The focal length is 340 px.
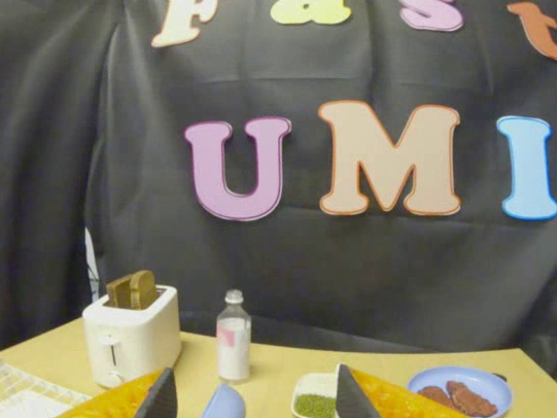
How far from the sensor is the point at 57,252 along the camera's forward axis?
0.84 metres

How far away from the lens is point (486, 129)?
767mm

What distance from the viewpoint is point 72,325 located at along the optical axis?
74.1 cm

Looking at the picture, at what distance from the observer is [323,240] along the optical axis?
0.89m

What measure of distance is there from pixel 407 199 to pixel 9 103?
3.655 feet

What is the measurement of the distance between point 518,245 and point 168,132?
1059 millimetres

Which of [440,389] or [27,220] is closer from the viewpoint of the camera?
[440,389]

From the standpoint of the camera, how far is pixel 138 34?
95.5 cm

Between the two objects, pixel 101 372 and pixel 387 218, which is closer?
pixel 101 372

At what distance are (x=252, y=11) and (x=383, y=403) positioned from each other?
1.17 m

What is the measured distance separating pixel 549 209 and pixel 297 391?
2.676ft

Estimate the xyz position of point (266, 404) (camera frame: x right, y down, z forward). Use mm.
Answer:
(-18, 372, 476)

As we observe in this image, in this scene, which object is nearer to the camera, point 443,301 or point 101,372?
point 101,372

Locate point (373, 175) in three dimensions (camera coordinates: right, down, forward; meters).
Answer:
(0.247, -0.104, 0.857)

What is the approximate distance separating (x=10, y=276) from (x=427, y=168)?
116.6 centimetres

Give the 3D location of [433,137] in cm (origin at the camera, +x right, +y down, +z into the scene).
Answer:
(41.2, -22.6, 81.6)

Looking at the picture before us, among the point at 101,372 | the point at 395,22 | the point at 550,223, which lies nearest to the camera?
the point at 101,372

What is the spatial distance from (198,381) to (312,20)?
44.64 inches

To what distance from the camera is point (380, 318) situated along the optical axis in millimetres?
846

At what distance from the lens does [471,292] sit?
29.85 inches

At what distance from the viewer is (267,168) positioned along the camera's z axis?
36.22 inches

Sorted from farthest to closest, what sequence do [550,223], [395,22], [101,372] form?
[395,22] > [550,223] > [101,372]

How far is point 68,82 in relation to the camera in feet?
2.71
